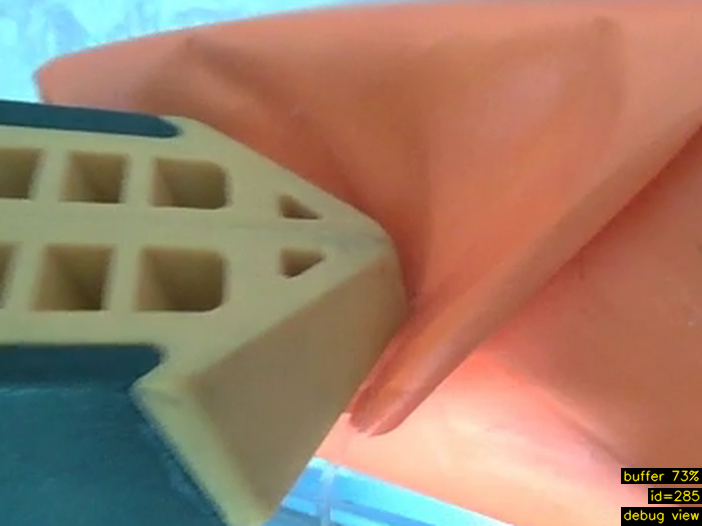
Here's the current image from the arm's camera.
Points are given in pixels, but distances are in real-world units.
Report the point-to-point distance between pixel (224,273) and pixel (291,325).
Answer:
About 1.2 centimetres
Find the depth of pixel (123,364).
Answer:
About 7.9 centimetres
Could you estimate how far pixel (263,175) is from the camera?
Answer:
About 11.0 centimetres
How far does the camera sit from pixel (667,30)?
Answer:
About 8.7 centimetres
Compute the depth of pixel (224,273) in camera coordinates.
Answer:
About 9.6 centimetres
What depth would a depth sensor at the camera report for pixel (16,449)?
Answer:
About 8.0 centimetres
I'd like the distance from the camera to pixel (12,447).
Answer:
About 8.0 centimetres
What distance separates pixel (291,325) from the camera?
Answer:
About 9.1 centimetres
